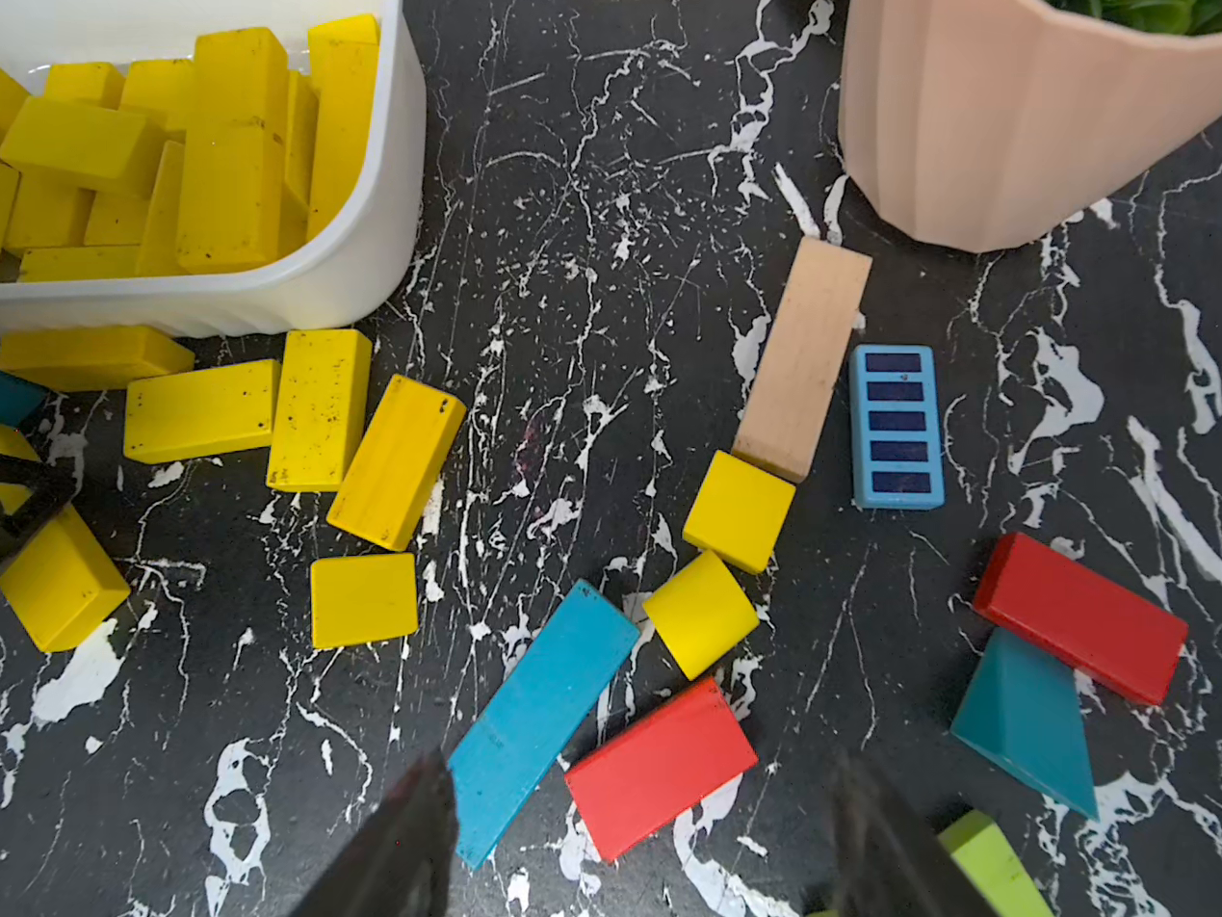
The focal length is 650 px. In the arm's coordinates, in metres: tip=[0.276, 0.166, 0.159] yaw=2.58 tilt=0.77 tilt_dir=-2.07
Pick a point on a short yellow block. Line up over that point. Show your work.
Short yellow block: at (418, 418)
Where the gripper would land: (671, 698)
Offset right in the image ≈ -0.098 m
Offset up in the image ≈ 0.094 m
Image right, in the arm's axes = (cos(yaw), sin(yaw)) = (cos(2.58), sin(2.58)) = (-0.846, 0.533)
Image up, in the arm's axes = (-sin(yaw), cos(yaw)) = (-0.533, -0.846)
Move = offset right × image right + offset up × image up = -0.098 × (-0.846, 0.533) + 0.094 × (-0.533, -0.846) = (0.033, -0.132) m
Target = tip + move = (0.276, 0.166) + (0.033, -0.132) = (0.309, 0.034) m
Distance to move = √(0.033² + (-0.132)²) = 0.136 m
Lined up already (within 0.02 m)? 0.136 ≥ 0.02, so no
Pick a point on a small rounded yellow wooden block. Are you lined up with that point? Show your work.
Small rounded yellow wooden block: at (701, 611)
Where the gripper would land: (671, 698)
Offset right in the image ≈ 0.010 m
Offset up in the image ≈ 0.027 m
Image right, in the arm's axes = (cos(yaw), sin(yaw)) = (cos(2.58), sin(2.58)) = (-0.846, 0.533)
Image up, in the arm's axes = (-sin(yaw), cos(yaw)) = (-0.533, -0.846)
Move = offset right × image right + offset up × image up = 0.010 × (-0.846, 0.533) + 0.027 × (-0.533, -0.846) = (-0.023, -0.018) m
Target = tip + move = (0.276, 0.166) + (-0.023, -0.018) = (0.253, 0.148) m
Distance to move = √((-0.023)² + (-0.018)²) = 0.029 m
Lined up (within 0.02 m)? 0.029 ≥ 0.02, so no
